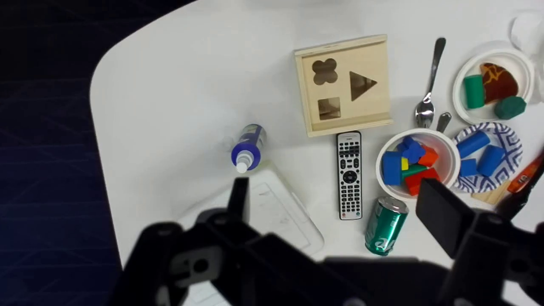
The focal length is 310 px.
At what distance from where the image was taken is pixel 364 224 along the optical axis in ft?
2.380

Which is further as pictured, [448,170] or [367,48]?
[448,170]

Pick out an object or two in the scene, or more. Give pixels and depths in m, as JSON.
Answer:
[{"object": "remote", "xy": [349, 176], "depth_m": 0.658}]

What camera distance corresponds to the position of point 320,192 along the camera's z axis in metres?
0.702

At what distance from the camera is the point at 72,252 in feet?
5.543

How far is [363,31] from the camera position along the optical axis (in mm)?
592

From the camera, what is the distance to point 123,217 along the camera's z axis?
0.747 metres

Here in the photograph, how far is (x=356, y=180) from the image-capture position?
0.660 metres

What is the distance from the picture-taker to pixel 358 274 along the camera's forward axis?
9.0cm

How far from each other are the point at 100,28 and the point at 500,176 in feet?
4.849

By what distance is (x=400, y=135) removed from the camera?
0.622 m

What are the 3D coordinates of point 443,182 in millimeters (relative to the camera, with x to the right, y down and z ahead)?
(343, 58, 632)

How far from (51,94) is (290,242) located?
1.378 m

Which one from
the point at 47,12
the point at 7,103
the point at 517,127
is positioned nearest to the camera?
the point at 517,127

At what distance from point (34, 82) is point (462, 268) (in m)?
1.753

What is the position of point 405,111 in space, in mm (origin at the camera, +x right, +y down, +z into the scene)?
(267, -85, 638)

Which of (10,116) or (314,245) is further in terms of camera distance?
(10,116)

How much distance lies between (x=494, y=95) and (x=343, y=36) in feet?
1.041
